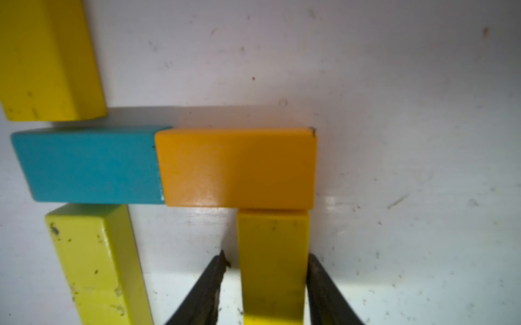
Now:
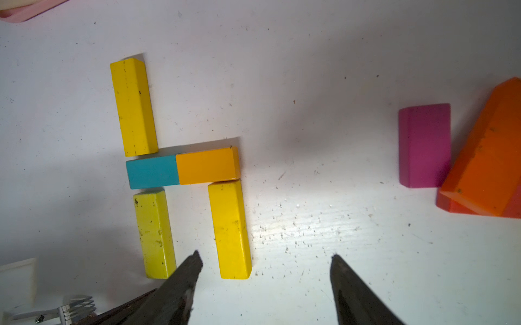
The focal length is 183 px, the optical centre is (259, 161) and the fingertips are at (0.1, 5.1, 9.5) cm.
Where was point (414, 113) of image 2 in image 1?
out of view
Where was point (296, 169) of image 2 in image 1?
[434, 192]
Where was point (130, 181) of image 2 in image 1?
[31, 182]
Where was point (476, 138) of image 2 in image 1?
out of view
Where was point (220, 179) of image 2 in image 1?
[270, 206]
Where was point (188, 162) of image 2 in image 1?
[189, 154]
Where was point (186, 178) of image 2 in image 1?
[183, 193]
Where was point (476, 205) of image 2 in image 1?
out of view
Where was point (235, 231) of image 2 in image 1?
[292, 309]
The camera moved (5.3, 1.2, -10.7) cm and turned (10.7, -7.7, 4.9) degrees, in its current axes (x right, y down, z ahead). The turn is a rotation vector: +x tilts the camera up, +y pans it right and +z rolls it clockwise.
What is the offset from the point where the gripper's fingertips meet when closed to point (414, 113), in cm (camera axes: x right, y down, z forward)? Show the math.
In image 1: out of view, so can't triangulate
Depth by eye ≈ 14.0 cm
Right of the camera ≈ 11.9 cm
Down from the camera ≈ -3.5 cm
From the fingertips = (right, down, depth) − fingertips = (11.9, -3.5, 14.0) − (0.1, 5.1, 9.5) = (11.8, -8.6, 4.5) cm
Between the fingers? no
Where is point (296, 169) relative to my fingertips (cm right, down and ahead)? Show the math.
In image 1: (434, 192)
Lens distortion: small
With the camera's turn undone = (434, 192) rotated by (-10.7, 7.7, -4.9) degrees = (503, 217)
Parallax in x = 503 − 296 = 207 px
Pixels from centre = 503 − 259 = 244 px
Depth = (focal length × move right − pixels from centre × move ahead) / parallax = (183 × 5.3 − 244 × (-10.7)) / 207 = (969.9 − (-2610.8)) / 207 = 3580.7 / 207 = 17.3 cm
Right of the camera = (x − centre x) × depth / focal length = (296 − 259) × 17.3 / 183 = 3.5 cm
Down from the camera = (y − centre y) × depth / focal length = (169 − 161) × 17.3 / 183 = 0.8 cm
From the fingertips = (right, down, depth) − fingertips = (3.5, 0.8, 17.3) − (0.1, 5.1, 9.5) = (3.4, -4.3, 7.8) cm
Between the fingers? no
